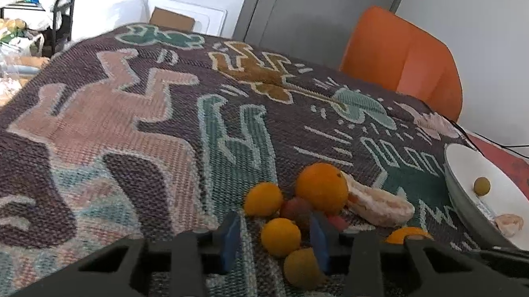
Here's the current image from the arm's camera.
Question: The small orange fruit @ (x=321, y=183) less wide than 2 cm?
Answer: No.

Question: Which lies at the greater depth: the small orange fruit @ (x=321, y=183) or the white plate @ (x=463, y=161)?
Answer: The white plate.

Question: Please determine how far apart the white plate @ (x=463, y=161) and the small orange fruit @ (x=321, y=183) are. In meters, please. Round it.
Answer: 0.27 m.

